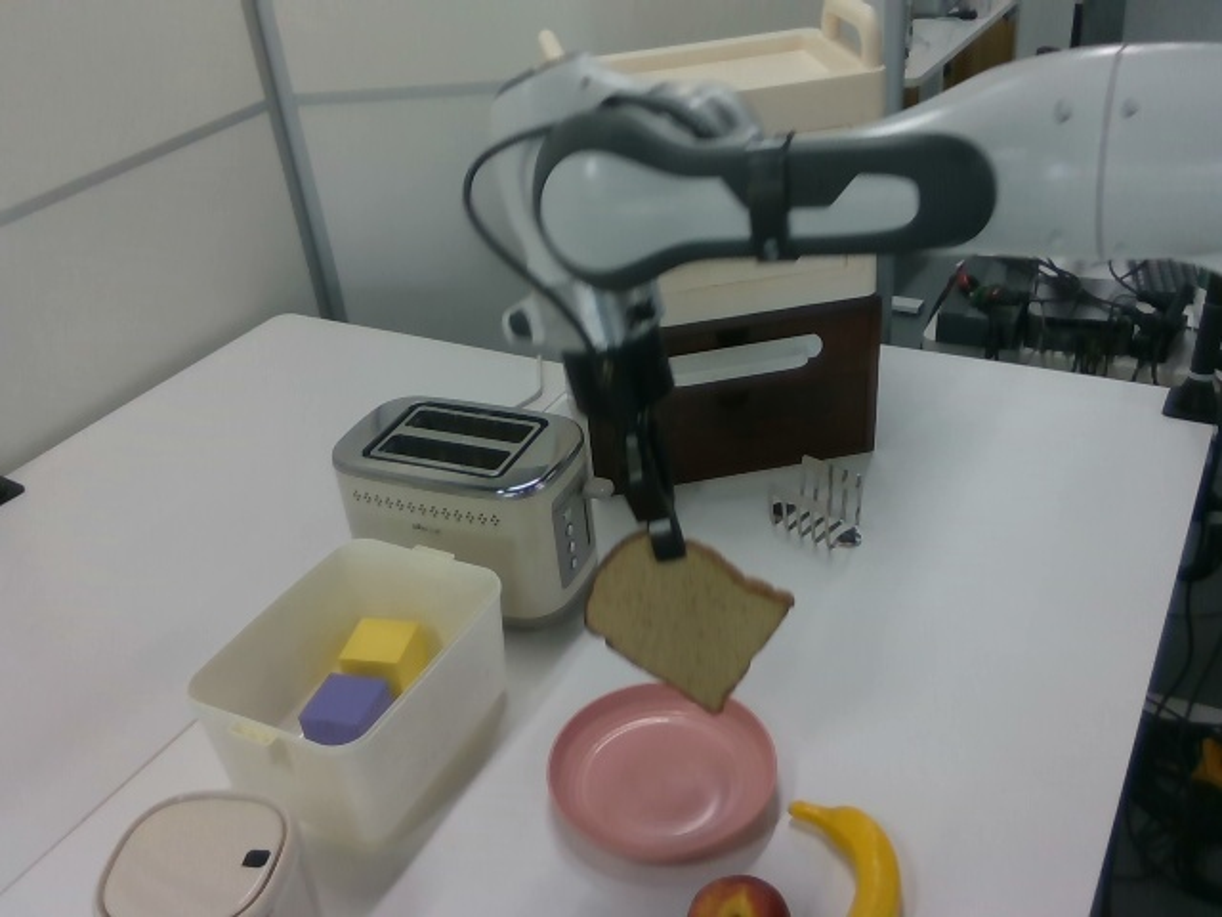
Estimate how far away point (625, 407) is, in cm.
81.4
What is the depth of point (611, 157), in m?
0.638
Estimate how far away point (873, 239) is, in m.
0.609
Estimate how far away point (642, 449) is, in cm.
82.2
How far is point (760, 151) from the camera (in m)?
0.612
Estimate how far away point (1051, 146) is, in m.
0.582
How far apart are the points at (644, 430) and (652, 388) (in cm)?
3.2
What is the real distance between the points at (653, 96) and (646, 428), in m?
0.235
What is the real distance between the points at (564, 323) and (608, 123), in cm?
17.6
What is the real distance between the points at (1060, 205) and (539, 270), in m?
0.339
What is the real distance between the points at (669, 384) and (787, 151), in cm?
25.2
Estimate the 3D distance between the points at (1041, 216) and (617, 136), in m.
0.228
